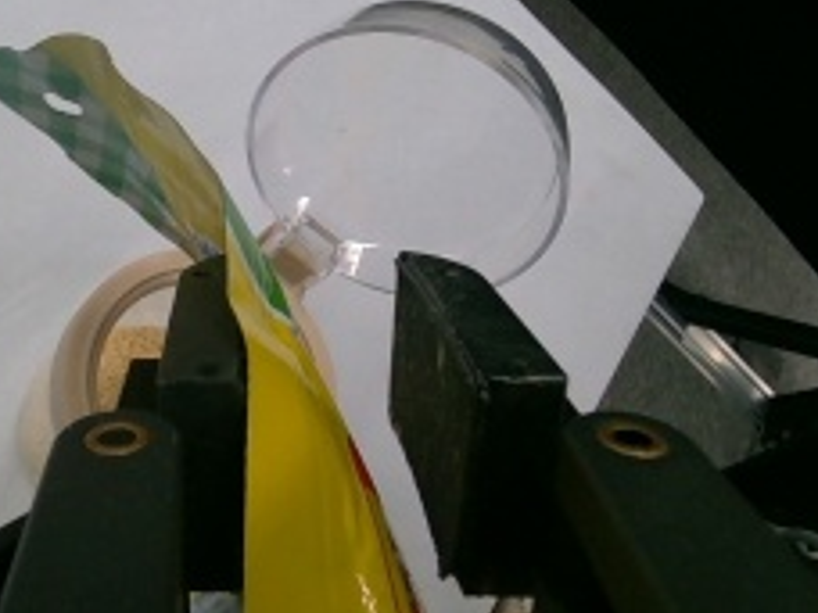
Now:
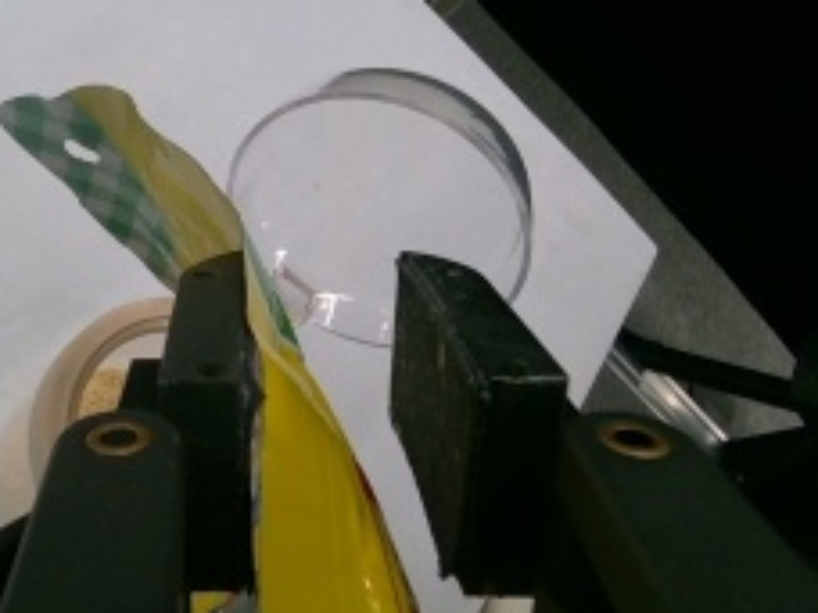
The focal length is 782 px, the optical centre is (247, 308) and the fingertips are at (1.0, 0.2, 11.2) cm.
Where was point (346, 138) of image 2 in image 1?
[372, 75]
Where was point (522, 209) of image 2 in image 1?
[558, 150]
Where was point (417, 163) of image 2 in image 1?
[448, 102]
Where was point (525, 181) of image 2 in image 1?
[563, 120]
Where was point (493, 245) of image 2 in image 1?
[527, 189]
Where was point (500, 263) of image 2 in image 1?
[534, 207]
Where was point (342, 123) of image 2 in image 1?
[368, 60]
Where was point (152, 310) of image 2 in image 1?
[168, 263]
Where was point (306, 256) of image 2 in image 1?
[330, 204]
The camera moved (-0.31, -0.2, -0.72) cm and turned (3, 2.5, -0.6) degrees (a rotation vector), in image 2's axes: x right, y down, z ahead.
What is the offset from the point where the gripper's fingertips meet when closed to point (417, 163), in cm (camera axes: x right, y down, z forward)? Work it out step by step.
In image 1: (448, 102)
Lens distortion: small
With the camera's turn undone = (448, 102) rotated by (-3, -2.5, 0.6) degrees = (412, 149)
Disparity in y = 149 - 163 = -14 px
Pixels from centre = 149 - 308 = -159 px
Depth = (focal length * move down - pixels from centre * move ahead) / disparity = (782 * (-0.2) - (-159) * (-0.72)) / (-14) = (-156.4 - 114.48) / (-14) = -270.88 / (-14) = 19.3 cm
Right of the camera = (x - centre x) * depth / focal length = (417 - 247) * 19.3 / 782 = 4.2 cm
Down from the camera = (y - centre y) * depth / focal length = (163 - 308) * 19.3 / 782 = -3.6 cm
From the fingertips = (right, down, depth) - fingertips = (4.2, -3.6, 19.3) - (1.0, 0.2, 11.2) = (3.2, -3.8, 8.1) cm
Between the fingers? no
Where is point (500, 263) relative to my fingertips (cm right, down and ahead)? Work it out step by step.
In image 1: (534, 207)
Lens distortion: small, but there's too little parallax to triangulate reliably
Depth ≈ 19.6 cm
Right of the camera = (x - centre x) * depth / focal length = (500 - 247) * 19.6 / 782 = 6.3 cm
Down from the camera = (y - centre y) * depth / focal length = (263 - 308) * 19.6 / 782 = -1.1 cm
From the fingertips = (right, down, depth) - fingertips = (6.3, -1.1, 19.6) - (1.0, 0.2, 11.2) = (5.3, -1.3, 8.4) cm
Between the fingers? no
